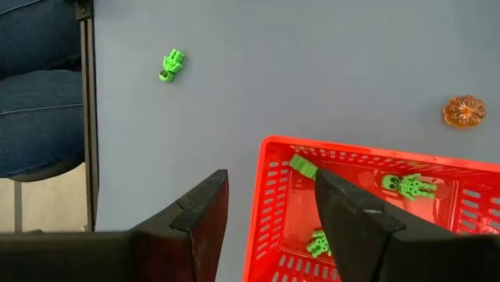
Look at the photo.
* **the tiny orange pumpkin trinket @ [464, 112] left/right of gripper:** Right
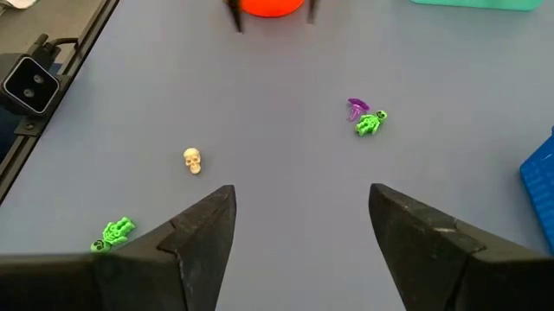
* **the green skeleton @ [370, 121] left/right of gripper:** Right
